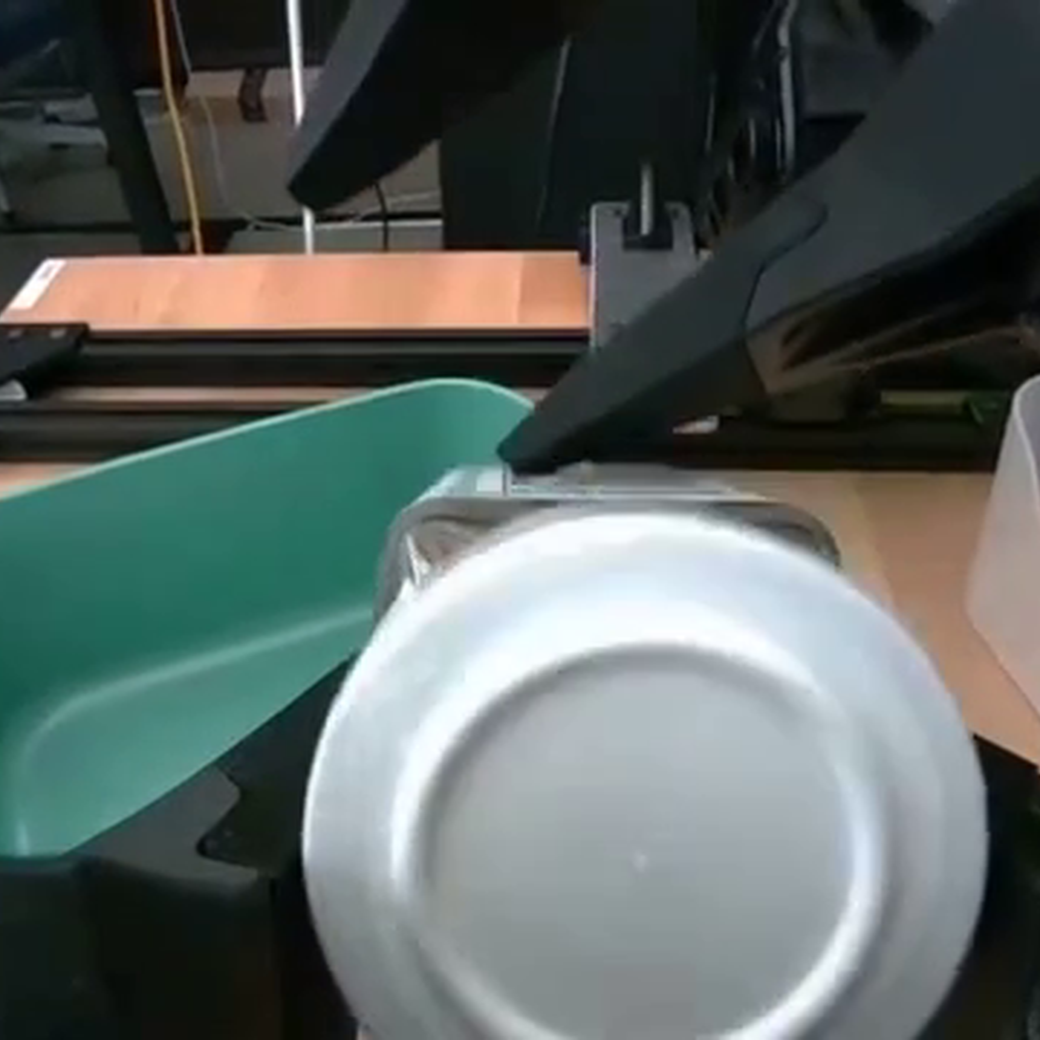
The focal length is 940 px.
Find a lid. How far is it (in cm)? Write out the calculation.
Location: (648, 795)
Edges: (312, 776), (977, 772)
Size in pixels = sqrt((977 - 312)**2 + (776 - 772)**2) = 665 px
Real size ~ 4.3 cm
Depth = focal length * real size / size in pixels = 940 * 4.3 / 665 = 6.1 cm
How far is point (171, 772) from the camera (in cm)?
29.3
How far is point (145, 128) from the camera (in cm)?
214.4
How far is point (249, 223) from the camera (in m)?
2.261
